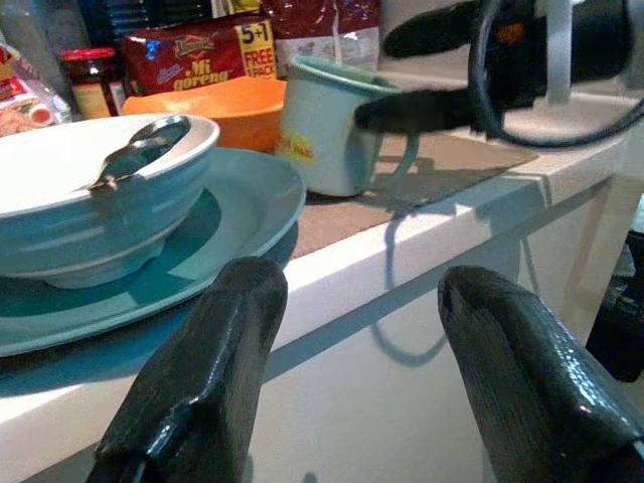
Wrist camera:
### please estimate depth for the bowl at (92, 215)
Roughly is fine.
Looking through the camera, the bowl at (92, 215) is about 0.16 m away.

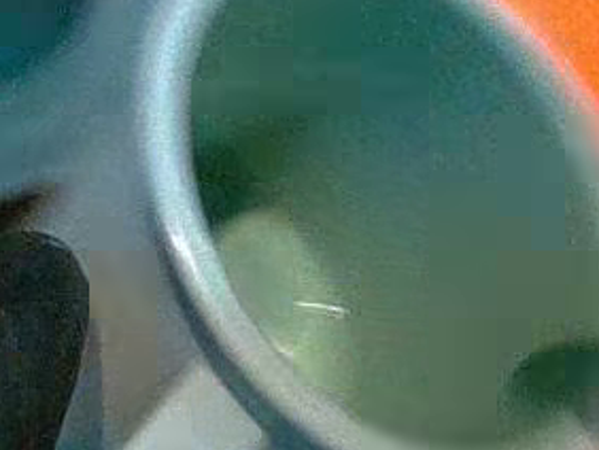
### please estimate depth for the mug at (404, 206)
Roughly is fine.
Looking through the camera, the mug at (404, 206) is about 0.15 m away.

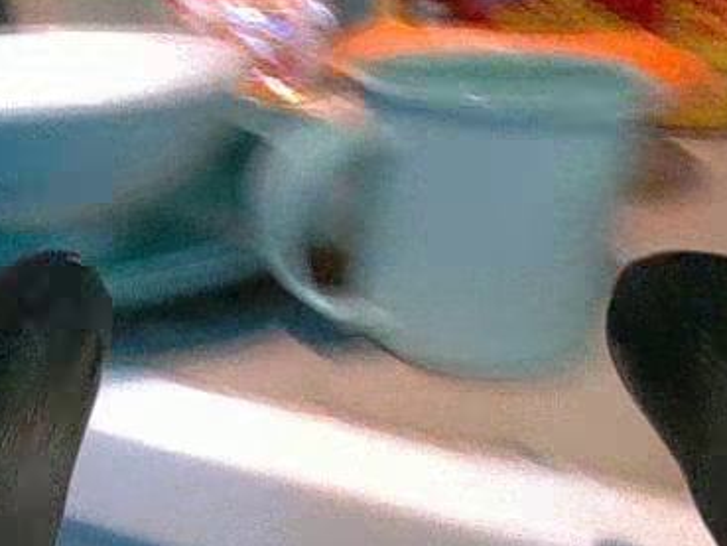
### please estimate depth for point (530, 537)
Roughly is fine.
Looking through the camera, point (530, 537) is about 0.17 m away.

